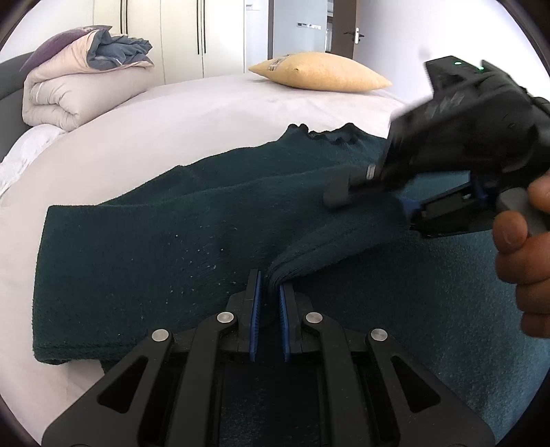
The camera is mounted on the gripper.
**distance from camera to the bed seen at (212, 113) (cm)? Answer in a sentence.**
The bed seen at (212, 113) appears at a camera distance of 39.5 centimetres.

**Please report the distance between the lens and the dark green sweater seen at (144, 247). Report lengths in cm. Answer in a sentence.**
Looking through the camera, the dark green sweater seen at (144, 247) is about 14.2 centimetres away.

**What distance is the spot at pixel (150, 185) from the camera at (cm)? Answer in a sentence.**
The range from the camera to the spot at pixel (150, 185) is 20.1 centimetres.

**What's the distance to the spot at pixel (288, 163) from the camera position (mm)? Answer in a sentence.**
The distance between the lens and the spot at pixel (288, 163) is 242 millimetres.

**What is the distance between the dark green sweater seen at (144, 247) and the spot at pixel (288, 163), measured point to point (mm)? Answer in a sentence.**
Measured point to point, the dark green sweater seen at (144, 247) and the spot at pixel (288, 163) are 178 millimetres apart.

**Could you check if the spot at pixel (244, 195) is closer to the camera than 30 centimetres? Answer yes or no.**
Yes.

